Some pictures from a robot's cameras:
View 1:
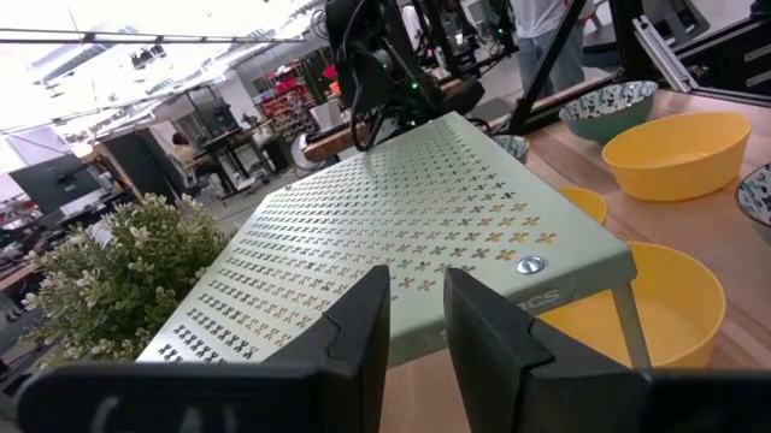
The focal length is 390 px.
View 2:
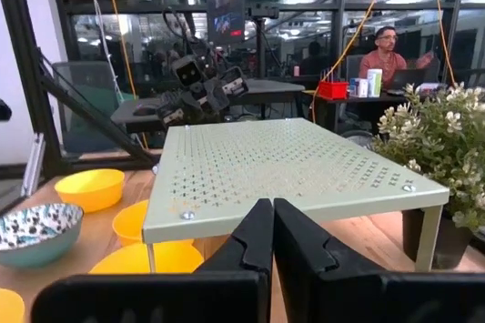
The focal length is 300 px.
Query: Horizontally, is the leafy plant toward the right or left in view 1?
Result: left
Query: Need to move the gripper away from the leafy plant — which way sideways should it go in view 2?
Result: left
